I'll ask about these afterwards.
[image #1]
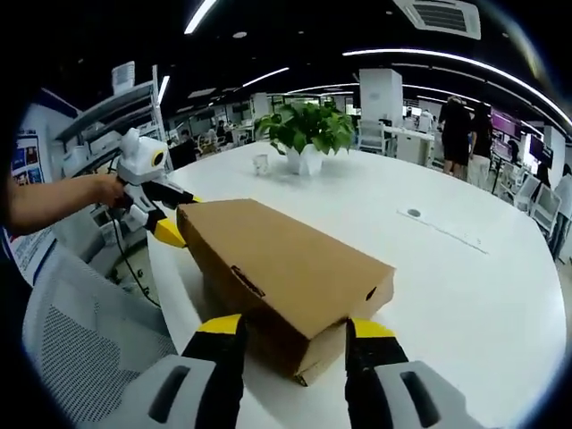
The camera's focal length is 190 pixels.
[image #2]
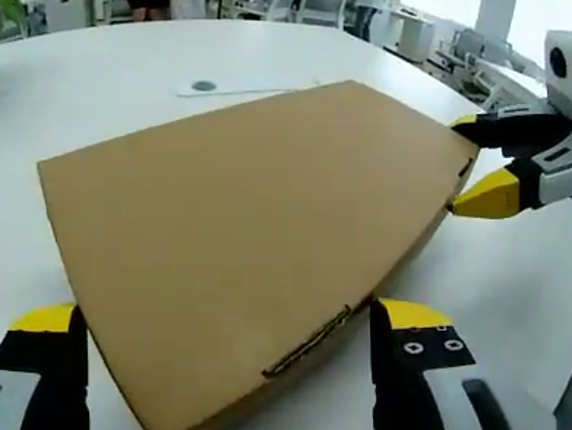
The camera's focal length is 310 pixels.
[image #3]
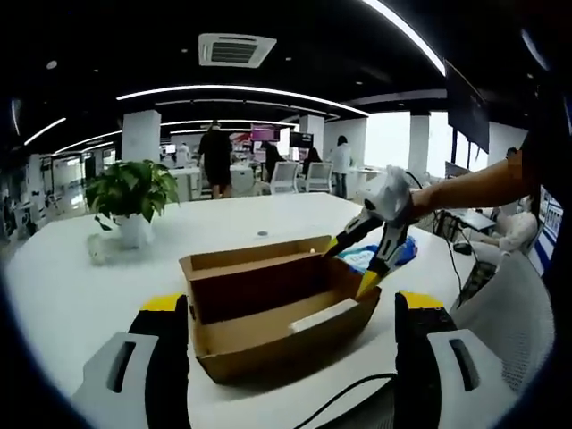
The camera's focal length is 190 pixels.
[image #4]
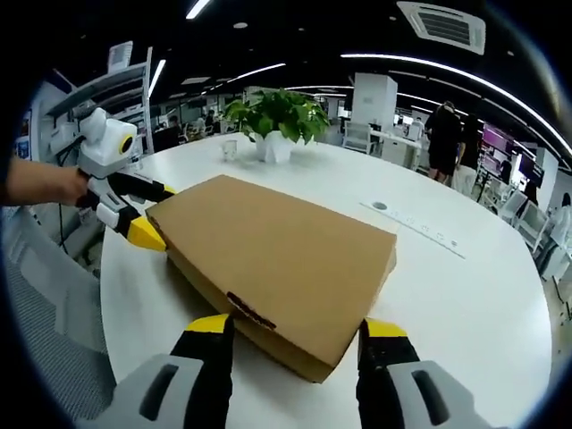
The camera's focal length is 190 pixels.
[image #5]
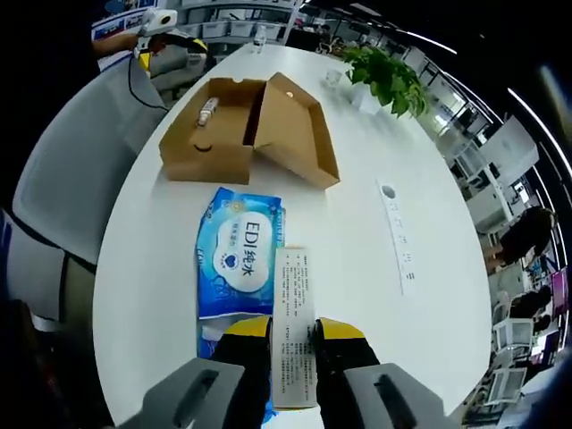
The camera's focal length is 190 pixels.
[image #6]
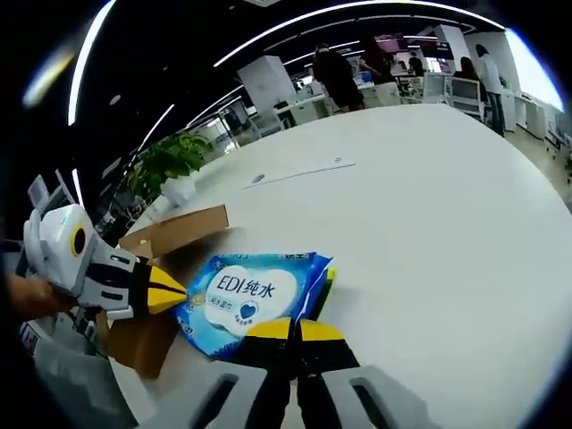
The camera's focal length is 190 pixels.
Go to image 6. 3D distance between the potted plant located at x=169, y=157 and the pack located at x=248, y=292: 678 mm
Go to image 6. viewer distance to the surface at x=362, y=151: 368 mm
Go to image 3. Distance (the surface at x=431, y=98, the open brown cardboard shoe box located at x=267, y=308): 5316 mm
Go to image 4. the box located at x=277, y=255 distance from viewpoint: 140 mm
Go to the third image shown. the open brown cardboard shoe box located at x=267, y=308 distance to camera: 338 mm
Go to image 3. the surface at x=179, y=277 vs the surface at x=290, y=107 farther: The surface at x=290, y=107
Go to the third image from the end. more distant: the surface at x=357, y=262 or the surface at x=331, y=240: The surface at x=331, y=240
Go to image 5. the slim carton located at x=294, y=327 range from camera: 107 mm
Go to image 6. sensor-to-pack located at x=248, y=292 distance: 161 mm
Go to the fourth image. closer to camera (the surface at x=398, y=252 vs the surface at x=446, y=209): The surface at x=398, y=252
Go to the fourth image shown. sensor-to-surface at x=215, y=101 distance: 5073 mm
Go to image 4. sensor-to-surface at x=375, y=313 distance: 205 mm
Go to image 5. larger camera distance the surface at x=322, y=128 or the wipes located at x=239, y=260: The surface at x=322, y=128
